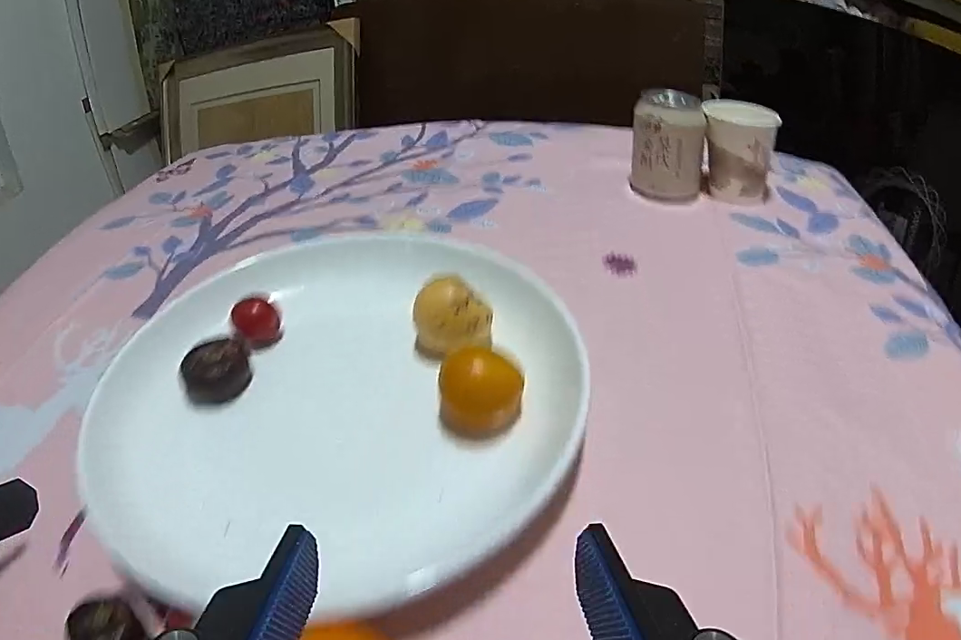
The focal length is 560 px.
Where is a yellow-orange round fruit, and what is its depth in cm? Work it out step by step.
Position in the image: (482, 384)
Opposite edges: (473, 436), (485, 348)
Apparent size = √((485 − 473)² + (436 − 348)²) = 89 px
True size ≈ 4.0 cm
Distance from the camera = focal length × true size / apparent size = 560 × 4.0 / 89 = 25.2 cm
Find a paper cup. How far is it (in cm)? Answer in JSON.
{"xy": [740, 130], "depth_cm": 38.6}
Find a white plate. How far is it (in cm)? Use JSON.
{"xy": [336, 441], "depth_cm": 26.8}
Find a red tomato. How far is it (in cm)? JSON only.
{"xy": [256, 319], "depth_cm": 30.8}
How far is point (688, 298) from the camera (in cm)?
33.7
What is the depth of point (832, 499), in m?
0.214
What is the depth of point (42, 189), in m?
1.122
